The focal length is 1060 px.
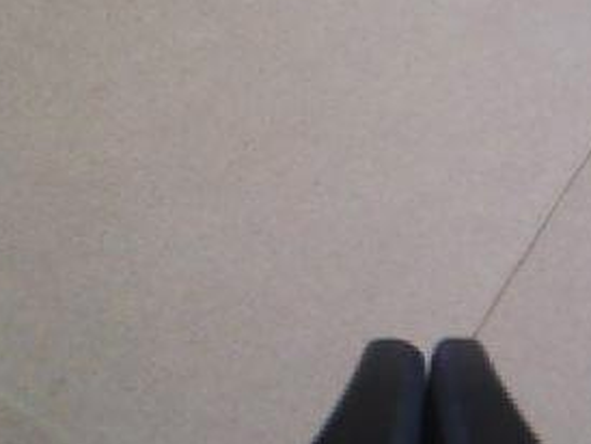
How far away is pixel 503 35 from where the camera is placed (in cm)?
26.4

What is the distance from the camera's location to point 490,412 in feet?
0.328

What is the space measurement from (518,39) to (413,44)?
2.7 cm

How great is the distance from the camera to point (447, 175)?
253mm

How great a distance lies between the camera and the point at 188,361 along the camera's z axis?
246 millimetres

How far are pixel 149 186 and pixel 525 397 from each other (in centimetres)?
10.2

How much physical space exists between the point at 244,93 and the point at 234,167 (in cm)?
2.0

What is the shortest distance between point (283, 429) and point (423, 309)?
0.040 meters

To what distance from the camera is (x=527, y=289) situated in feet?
0.788

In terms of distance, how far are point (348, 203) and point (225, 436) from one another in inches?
2.33

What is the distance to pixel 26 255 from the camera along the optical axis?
26.1 centimetres

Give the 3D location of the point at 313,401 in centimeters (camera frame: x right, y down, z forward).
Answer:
(0.4, 3.9, 23.8)

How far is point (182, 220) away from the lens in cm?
25.8

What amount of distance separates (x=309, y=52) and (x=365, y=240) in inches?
2.09

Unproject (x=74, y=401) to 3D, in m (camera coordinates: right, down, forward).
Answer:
(-0.048, 0.039, 0.246)

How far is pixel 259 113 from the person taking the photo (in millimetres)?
266

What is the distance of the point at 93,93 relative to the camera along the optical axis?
10.82 inches

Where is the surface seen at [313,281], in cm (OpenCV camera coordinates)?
(0.4, 1.4, 24.8)
